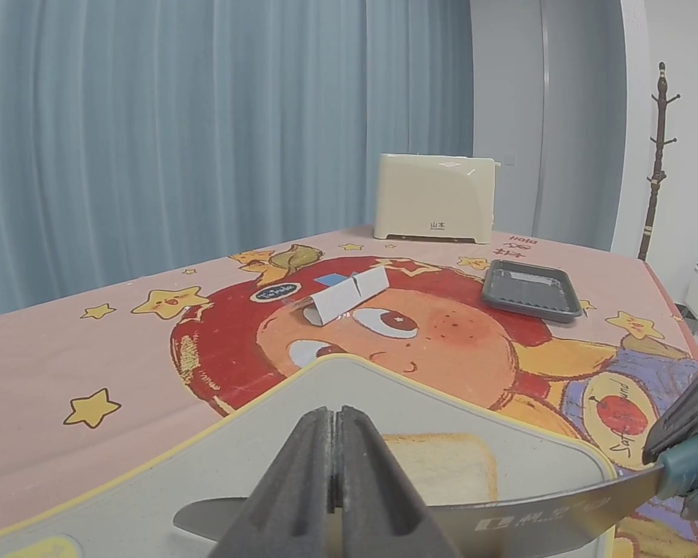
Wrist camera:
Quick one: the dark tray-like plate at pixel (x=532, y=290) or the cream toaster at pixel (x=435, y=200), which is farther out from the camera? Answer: The cream toaster sits farther back.
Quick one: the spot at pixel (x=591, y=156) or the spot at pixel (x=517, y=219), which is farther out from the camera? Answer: The spot at pixel (x=517, y=219) sits farther back.
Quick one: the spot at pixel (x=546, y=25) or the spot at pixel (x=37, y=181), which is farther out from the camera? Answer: The spot at pixel (x=546, y=25) sits farther back.
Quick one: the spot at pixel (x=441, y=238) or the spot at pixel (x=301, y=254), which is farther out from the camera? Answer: The spot at pixel (x=441, y=238) sits farther back.
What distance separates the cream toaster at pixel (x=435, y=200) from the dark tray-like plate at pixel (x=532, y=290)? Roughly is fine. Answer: About 27 centimeters.
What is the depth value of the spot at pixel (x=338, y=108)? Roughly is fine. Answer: Approximately 121 centimeters.
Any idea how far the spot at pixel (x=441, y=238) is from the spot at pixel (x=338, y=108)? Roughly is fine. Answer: 92 centimeters or so.
